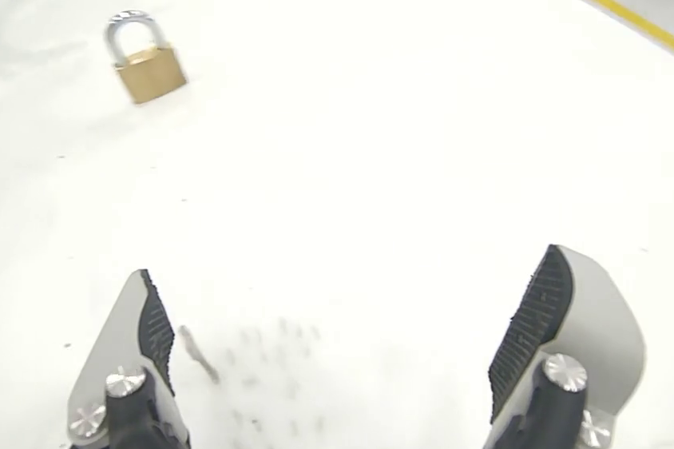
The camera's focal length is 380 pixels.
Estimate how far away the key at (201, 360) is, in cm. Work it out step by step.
True size ≈ 3.9 cm
Edge pixels: (178, 327), (217, 383)
Size in the image = √((217 - 178)² + (383 - 327)²) = 68 px
Distance from the camera = focal length × true size / size in the image = 380 × 3.9 / 68 = 21.8 cm
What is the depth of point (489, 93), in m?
0.288
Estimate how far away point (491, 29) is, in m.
0.324
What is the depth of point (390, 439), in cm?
18.3
